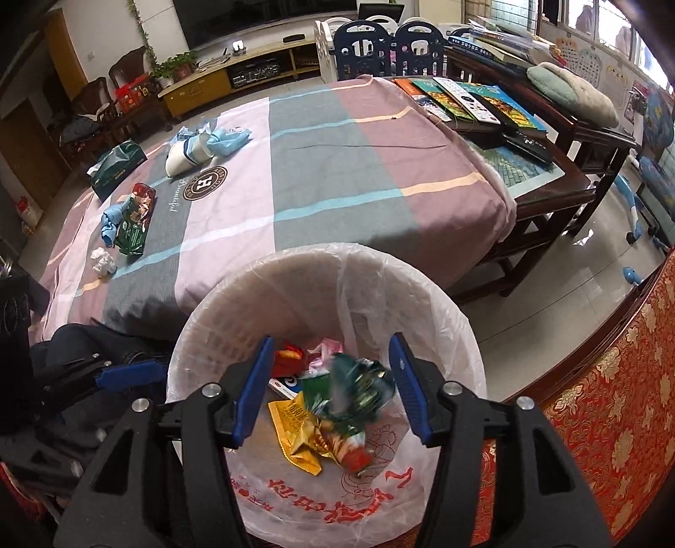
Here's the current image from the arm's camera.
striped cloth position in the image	<321, 169>
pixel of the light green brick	Not visible
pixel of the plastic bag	<338, 270>
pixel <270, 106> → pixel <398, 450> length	651 mm
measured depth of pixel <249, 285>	249 mm
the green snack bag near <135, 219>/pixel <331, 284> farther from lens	The green snack bag near <135, 219>
